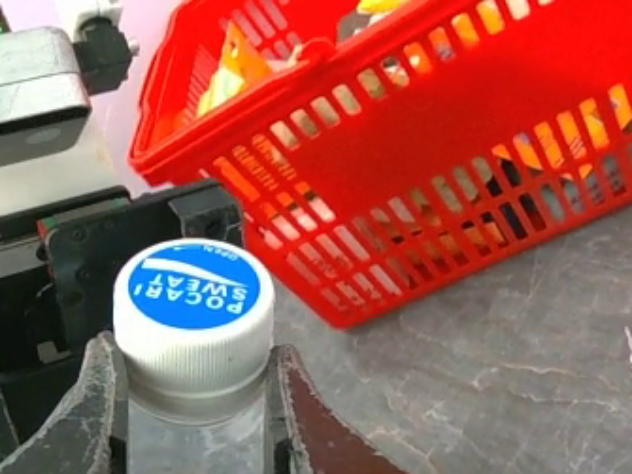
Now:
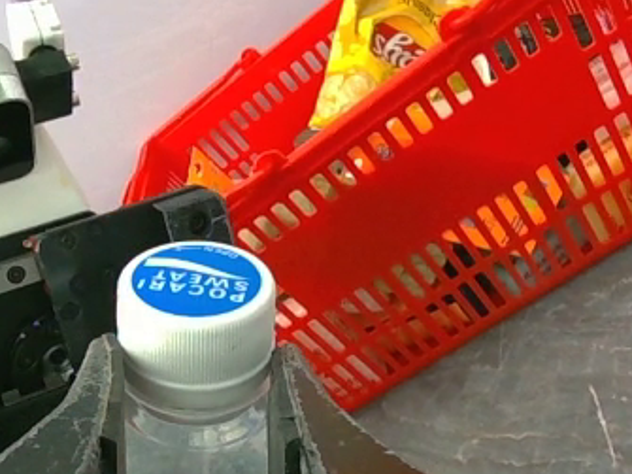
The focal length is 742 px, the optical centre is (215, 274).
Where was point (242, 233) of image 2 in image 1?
[276, 128]
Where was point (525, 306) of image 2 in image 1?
[566, 233]
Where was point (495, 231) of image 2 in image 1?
[550, 150]
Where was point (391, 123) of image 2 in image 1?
[457, 20]
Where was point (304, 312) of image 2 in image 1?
[332, 216]
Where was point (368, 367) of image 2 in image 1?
[391, 278]
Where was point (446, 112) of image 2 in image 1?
[521, 12]
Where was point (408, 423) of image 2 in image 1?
[424, 341]
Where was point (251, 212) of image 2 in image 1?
[287, 107]
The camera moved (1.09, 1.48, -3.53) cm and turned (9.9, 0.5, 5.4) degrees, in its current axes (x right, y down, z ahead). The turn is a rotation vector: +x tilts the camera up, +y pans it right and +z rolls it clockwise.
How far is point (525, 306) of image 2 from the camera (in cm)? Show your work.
In image 1: (566, 233)
Lens distortion: small
With the camera's turn undone = (566, 233) rotated by (-9.9, -0.5, -5.4) degrees = (559, 329)
Shift in x = 559 - 525 = 34 px
Pixels from centre = 559 - 215 = 344 px
Depth = (focal length * move right - pixels from centre * move ahead) / shift = (742 * 1.09 - 344 * (-3.53)) / 34 = (808.78 - (-1214.32)) / 34 = 2023.1 / 34 = 59.5 cm
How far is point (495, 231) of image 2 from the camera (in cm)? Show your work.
In image 1: (550, 150)
Lens distortion: small
With the camera's turn undone = (550, 150) rotated by (-9.9, -0.5, -5.4) degrees = (530, 249)
Shift in x = 530 - 495 = 35 px
Pixels from centre = 530 - 215 = 315 px
Depth = (focal length * move right - pixels from centre * move ahead) / shift = (742 * 1.09 - 315 * (-3.53)) / 35 = (808.78 - (-1111.95)) / 35 = 1920.73 / 35 = 54.9 cm
